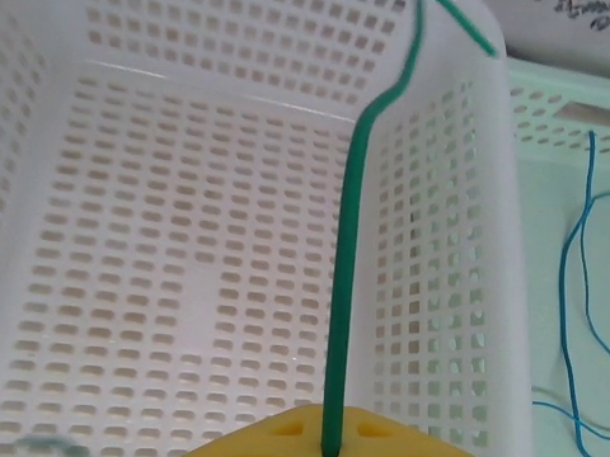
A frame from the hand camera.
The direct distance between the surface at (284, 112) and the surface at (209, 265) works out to 11.2 cm.
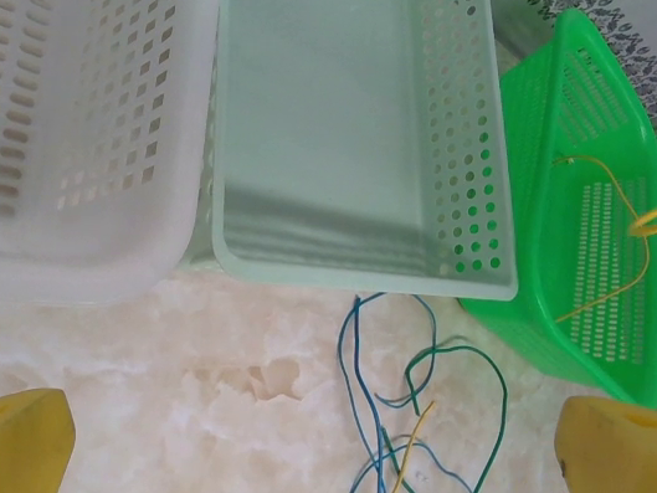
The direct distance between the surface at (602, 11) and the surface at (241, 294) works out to 58.1 cm.
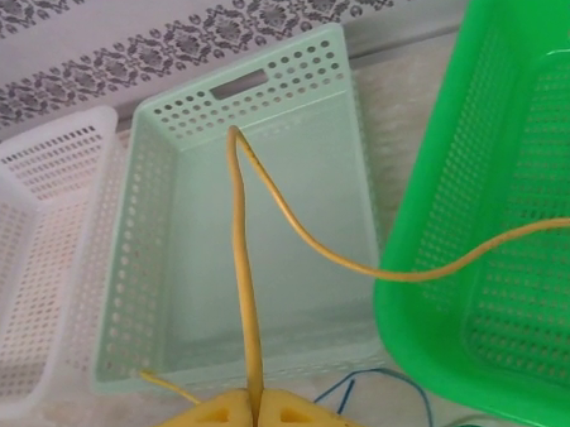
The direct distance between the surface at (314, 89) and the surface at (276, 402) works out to 50.0 cm.
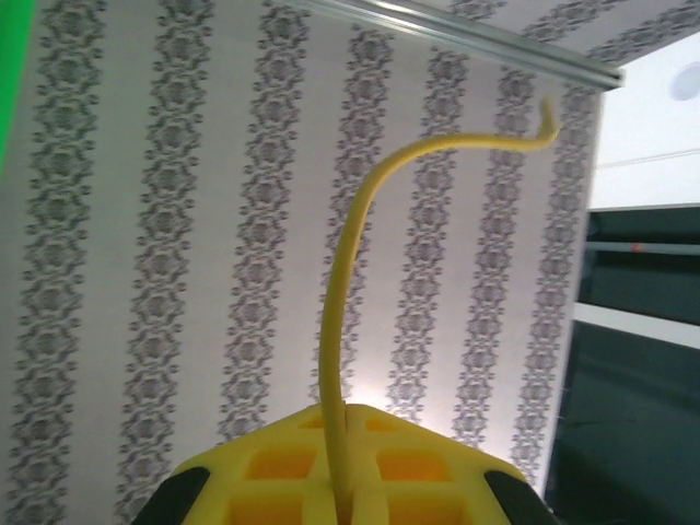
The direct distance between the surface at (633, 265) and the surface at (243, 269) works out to 208.9 cm.
